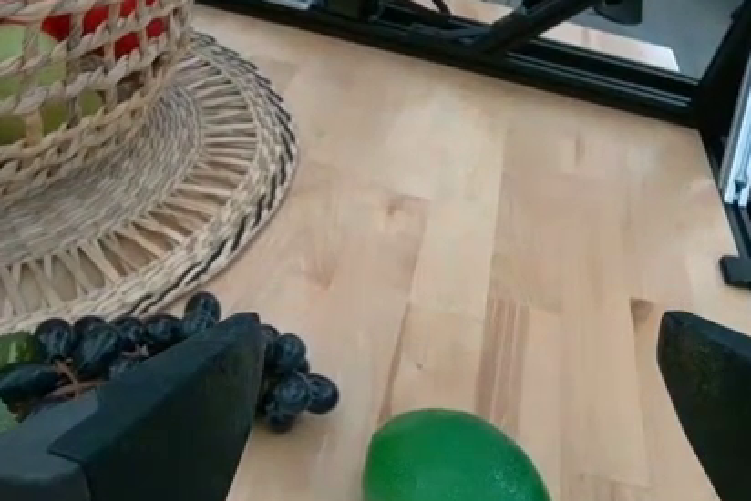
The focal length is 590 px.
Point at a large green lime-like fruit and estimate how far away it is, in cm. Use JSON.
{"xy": [451, 481], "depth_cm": 21.8}
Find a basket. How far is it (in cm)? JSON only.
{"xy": [6, 11], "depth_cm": 23.0}
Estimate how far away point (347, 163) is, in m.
0.432
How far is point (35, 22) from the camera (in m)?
0.240
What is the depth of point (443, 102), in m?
0.516
